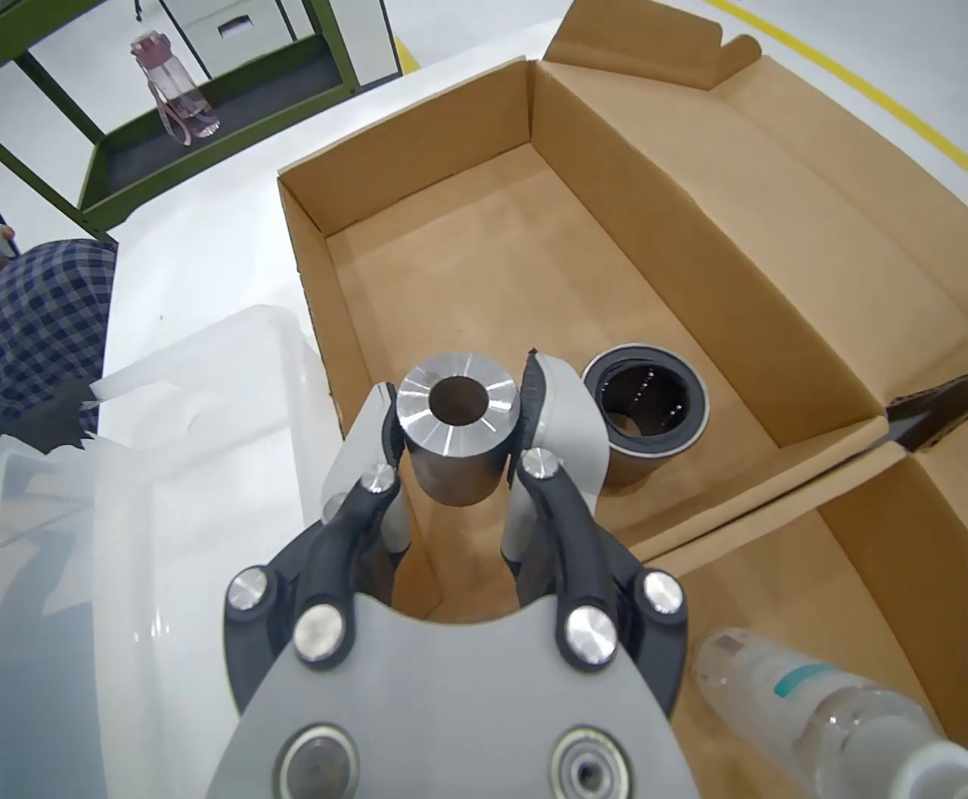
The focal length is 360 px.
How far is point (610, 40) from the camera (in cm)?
25.9
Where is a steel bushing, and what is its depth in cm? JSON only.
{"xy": [454, 454], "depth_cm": 10.1}
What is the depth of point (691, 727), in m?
0.151
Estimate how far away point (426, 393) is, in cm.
11.2
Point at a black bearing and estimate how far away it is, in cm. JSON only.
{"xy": [649, 457], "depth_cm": 13.5}
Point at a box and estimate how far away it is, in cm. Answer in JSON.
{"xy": [491, 264], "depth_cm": 27.0}
